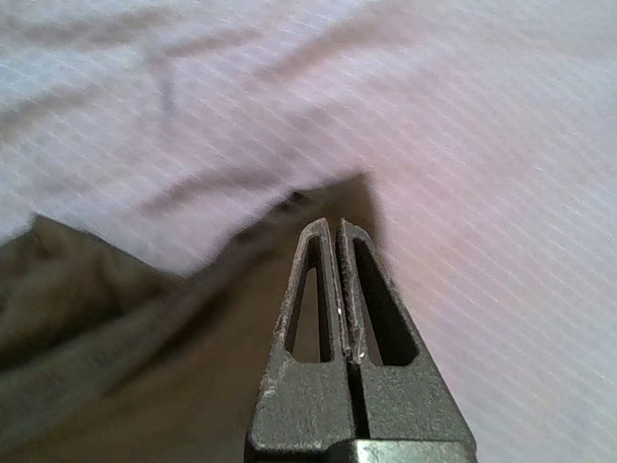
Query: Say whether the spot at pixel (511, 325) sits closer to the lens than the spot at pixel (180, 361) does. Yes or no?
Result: no
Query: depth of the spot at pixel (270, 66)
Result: 22.0 centimeters
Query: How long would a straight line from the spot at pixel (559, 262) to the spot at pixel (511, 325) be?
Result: 4.8 centimeters
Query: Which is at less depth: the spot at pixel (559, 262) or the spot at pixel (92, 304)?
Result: the spot at pixel (92, 304)
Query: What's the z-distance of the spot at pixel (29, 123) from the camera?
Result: 19.5 centimeters
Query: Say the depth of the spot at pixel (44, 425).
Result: 16.6 centimeters
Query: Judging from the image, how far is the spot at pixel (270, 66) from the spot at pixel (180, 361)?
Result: 15.6 centimeters
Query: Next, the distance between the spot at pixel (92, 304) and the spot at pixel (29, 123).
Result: 9.5 centimeters
